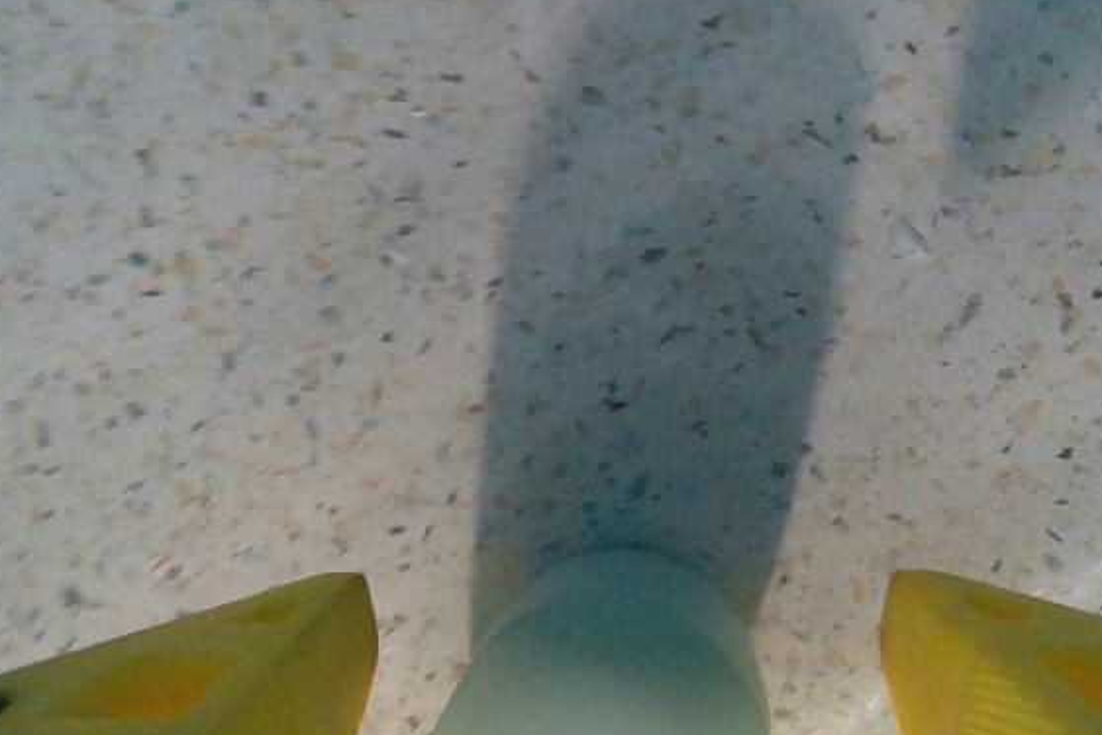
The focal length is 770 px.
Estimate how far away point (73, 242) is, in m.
0.123
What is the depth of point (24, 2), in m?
0.121
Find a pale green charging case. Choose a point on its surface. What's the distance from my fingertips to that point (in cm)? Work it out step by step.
Where the fingertips would meet: pixel (628, 614), depth ≈ 9.3 cm
Pale green charging case: pixel (610, 677), depth ≈ 8.9 cm
Ahead = object depth - fingertip depth = 8.9 - 9.3 = -0.4 cm
Right of the fingertips ≈ -0.2 cm
Down from the fingertips ≈ 0.6 cm
Total distance = √(ahead² + right² + down²) = √((-0.4)² + (-0.2)² + 0.6²) = 0.7 cm
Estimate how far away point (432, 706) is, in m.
0.121
